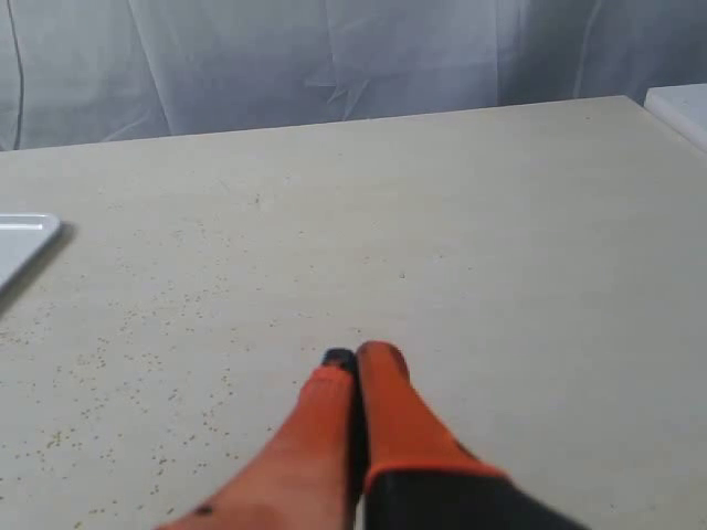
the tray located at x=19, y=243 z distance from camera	19 inches
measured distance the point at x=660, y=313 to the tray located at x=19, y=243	20 inches
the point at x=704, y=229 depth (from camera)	17 inches
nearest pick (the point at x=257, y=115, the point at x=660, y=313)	the point at x=660, y=313
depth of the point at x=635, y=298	15 inches
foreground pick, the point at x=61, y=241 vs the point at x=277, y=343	the point at x=277, y=343
